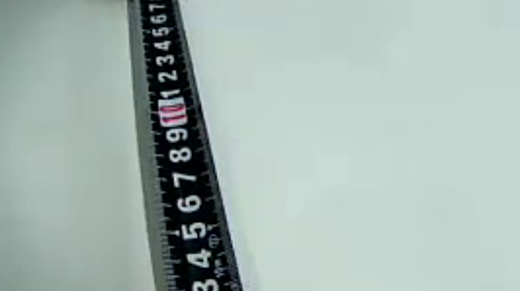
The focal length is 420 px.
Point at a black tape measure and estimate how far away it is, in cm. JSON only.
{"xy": [190, 245], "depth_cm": 13.5}
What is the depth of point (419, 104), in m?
0.18
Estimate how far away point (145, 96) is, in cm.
17.2
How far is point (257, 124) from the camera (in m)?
0.17
